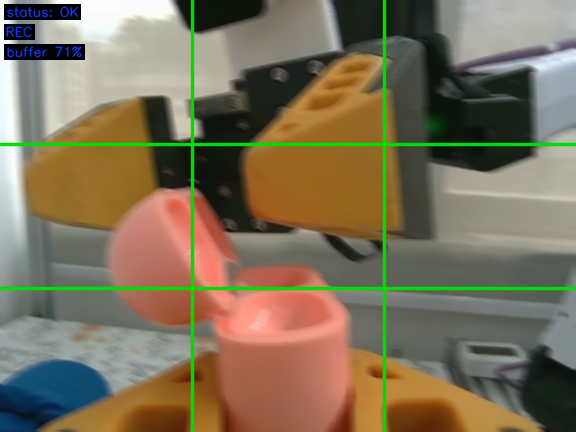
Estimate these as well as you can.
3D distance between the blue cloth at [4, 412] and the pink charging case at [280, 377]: 552mm.
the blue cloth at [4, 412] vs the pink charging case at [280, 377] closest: The pink charging case.
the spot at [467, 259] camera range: 812mm.
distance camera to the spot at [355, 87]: 115mm.
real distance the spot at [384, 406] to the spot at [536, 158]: 814mm.
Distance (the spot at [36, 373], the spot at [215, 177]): 510mm.
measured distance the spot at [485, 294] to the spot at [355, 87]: 792mm.
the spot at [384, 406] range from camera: 69mm.
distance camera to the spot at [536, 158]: 771mm.
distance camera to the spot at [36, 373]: 576mm.
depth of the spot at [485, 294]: 818mm.
